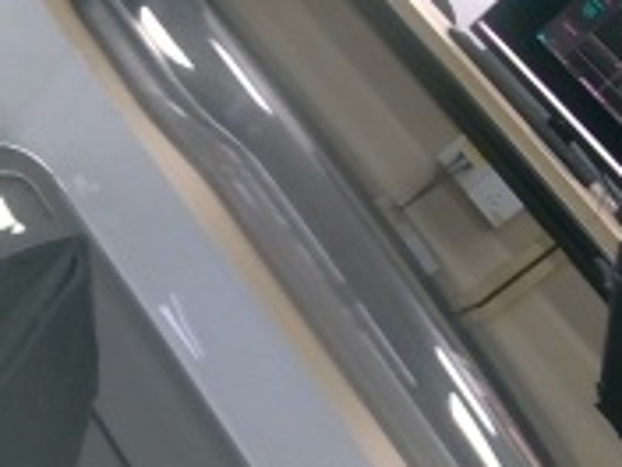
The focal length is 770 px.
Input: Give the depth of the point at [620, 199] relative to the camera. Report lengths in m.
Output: 1.648 meters.
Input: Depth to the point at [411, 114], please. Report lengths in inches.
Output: 56.9 inches.
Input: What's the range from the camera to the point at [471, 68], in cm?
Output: 149.1 centimeters.
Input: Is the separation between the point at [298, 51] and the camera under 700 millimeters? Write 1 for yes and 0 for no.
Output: 0
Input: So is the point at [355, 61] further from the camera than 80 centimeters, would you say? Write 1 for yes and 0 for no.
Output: 1
